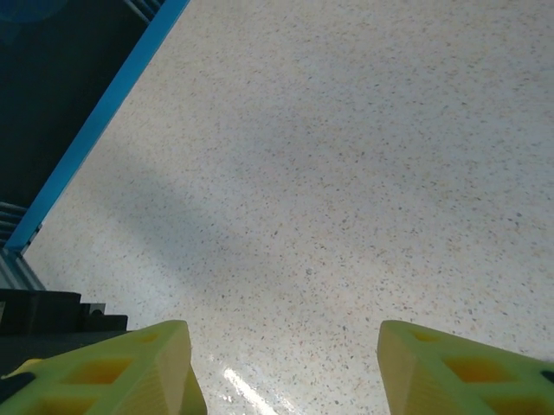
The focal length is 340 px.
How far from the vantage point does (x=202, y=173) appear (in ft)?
1.607

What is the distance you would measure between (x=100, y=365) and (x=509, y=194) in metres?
0.379

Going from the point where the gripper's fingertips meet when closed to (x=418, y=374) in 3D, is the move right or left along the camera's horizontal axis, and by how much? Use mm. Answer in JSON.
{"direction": "right", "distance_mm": 27}

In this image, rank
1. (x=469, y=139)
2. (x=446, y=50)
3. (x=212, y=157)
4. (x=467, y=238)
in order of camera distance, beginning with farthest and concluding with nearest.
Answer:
1. (x=212, y=157)
2. (x=446, y=50)
3. (x=469, y=139)
4. (x=467, y=238)

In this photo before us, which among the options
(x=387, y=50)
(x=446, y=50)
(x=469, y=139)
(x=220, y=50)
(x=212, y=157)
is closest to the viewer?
(x=469, y=139)

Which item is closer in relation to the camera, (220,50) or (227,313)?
(227,313)

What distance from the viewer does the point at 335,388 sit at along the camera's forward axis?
0.351 m

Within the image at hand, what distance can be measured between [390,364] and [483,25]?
446 mm

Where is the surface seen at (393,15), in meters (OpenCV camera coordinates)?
(0.149, -0.253, 0.435)

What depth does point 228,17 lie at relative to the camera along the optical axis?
55.0 cm

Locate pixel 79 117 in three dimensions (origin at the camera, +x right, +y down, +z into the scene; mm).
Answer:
(-375, -177, 633)

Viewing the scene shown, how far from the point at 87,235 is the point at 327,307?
16.18 inches

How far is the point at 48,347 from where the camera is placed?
0.118 meters

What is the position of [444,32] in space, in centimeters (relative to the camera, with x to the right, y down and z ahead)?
(19.9, -21.5, 40.2)

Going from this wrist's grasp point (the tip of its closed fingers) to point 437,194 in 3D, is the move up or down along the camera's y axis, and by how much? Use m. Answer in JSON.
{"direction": "up", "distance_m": 0.052}

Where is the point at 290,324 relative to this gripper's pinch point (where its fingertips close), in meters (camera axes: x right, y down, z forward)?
(0.012, 0.095, 0.293)

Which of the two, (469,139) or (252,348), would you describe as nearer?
(469,139)

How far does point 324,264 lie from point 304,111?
0.668 feet

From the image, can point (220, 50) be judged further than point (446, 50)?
Yes

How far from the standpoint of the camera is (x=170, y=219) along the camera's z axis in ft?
1.610

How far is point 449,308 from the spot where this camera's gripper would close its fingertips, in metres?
0.296

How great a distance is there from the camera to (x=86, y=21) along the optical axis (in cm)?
56.3

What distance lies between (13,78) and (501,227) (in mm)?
706

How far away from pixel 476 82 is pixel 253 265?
33.3cm

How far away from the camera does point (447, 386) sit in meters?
0.059

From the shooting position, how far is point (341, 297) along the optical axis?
0.372 m

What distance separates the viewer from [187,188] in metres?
0.494
